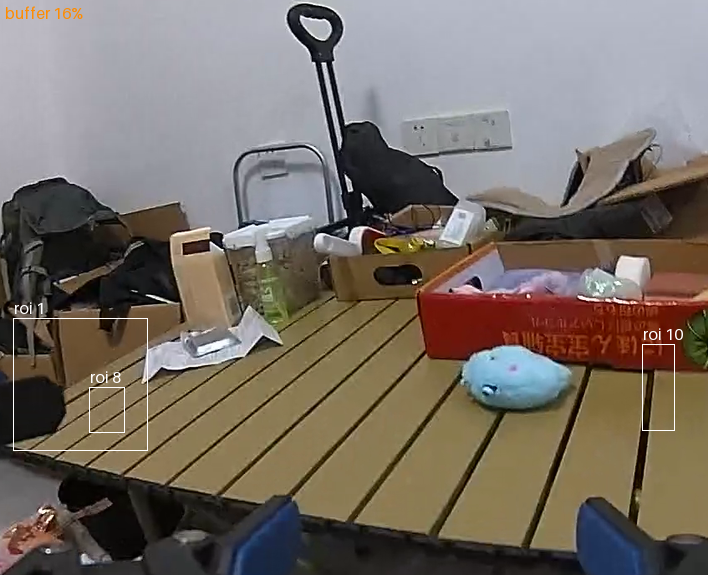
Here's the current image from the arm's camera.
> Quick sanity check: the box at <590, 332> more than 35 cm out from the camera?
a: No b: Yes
b
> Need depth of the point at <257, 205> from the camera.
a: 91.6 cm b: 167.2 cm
b
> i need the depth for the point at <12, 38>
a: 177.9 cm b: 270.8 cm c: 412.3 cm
a
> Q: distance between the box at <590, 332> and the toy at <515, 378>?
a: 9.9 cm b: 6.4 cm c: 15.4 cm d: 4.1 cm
a
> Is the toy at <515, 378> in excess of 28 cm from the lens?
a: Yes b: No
a
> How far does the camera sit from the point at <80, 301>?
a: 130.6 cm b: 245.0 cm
a
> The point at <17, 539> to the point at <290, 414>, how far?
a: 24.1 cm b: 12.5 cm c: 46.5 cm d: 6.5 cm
c
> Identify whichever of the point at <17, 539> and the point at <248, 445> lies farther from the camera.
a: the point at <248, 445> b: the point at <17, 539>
b
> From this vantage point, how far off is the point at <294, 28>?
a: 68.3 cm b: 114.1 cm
b
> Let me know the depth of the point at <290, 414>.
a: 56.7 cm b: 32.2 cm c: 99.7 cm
a
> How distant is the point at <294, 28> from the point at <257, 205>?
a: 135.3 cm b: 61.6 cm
b
